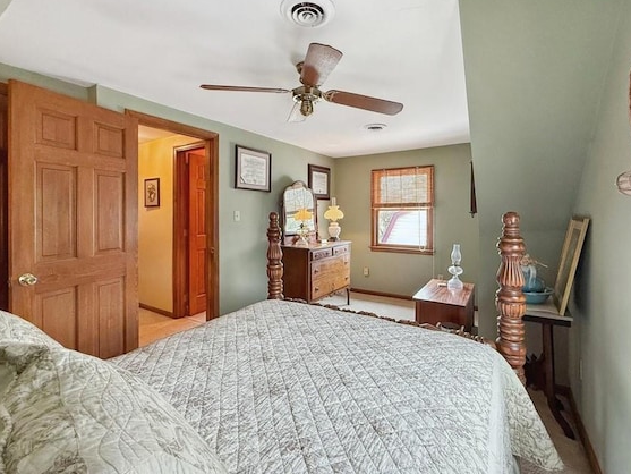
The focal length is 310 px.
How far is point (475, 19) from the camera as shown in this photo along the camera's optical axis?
146cm

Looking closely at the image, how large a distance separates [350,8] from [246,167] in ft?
7.79

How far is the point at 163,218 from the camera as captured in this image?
13.4 ft

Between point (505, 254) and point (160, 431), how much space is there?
1545 mm

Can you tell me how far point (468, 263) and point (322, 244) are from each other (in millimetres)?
2026

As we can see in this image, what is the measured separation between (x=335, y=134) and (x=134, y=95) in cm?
210

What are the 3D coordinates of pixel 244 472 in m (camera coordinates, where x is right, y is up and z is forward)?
(-0.16, -0.54, 0.73)

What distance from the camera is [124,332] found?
7.89 feet

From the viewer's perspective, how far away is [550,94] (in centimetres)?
168

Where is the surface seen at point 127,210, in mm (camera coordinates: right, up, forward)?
(-1443, 204, 2440)

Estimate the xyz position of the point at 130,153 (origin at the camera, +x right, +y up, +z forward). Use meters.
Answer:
(-1.43, 0.64, 2.46)

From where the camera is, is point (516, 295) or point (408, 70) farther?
point (408, 70)

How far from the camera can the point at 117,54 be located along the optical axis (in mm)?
1951

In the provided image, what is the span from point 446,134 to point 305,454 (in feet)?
12.5

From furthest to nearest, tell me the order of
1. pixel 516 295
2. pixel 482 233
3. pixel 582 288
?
pixel 482 233
pixel 582 288
pixel 516 295

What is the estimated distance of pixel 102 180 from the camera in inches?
90.2

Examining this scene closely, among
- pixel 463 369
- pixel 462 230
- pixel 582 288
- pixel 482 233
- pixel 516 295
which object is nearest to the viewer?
pixel 463 369

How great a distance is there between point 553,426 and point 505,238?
1.39 metres

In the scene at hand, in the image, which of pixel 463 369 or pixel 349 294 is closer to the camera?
pixel 463 369

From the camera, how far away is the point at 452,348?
1361 mm

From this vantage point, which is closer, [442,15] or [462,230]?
[442,15]

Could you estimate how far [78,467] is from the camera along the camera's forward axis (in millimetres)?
396

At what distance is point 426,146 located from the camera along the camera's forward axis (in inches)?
174
